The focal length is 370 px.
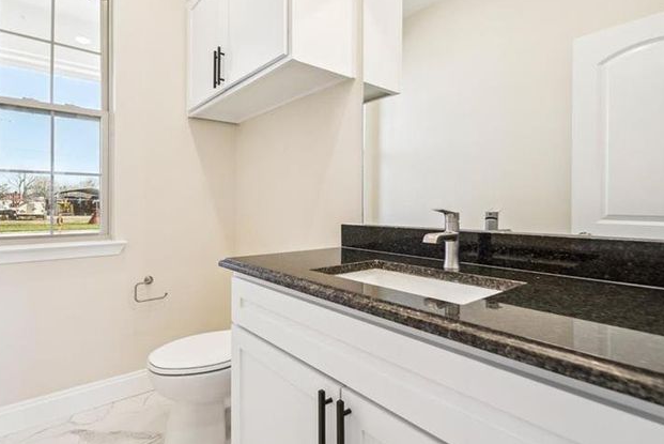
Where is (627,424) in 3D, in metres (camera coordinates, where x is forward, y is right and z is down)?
(0.52, 0.35, 0.24)

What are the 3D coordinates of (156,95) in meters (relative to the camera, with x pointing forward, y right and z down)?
(2.08, -1.05, -0.75)

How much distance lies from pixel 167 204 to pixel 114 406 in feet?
3.82

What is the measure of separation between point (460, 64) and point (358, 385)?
3.72 ft

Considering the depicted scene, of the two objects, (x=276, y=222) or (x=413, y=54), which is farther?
(x=276, y=222)

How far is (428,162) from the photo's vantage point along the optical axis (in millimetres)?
1486

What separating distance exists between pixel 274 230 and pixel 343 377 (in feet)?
4.49

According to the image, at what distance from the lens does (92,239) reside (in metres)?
1.95

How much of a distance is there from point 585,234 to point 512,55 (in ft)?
1.95

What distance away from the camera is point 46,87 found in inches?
70.2

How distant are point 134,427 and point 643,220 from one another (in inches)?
84.9

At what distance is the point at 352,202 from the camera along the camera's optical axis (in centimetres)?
173

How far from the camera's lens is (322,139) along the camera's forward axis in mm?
1844

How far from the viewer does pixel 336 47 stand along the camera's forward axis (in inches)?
62.8

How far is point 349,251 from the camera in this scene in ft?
5.23

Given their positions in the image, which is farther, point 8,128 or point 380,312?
point 8,128

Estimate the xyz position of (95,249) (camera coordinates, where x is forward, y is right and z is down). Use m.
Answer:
(1.89, -1.30, 0.15)

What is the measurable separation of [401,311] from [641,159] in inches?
30.3

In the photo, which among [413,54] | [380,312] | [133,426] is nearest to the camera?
[380,312]

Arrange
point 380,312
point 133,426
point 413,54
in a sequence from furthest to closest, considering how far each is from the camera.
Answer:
point 133,426, point 413,54, point 380,312

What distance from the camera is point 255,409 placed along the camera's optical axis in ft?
3.81

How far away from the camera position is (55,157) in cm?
182

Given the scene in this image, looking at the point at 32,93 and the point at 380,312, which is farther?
the point at 32,93
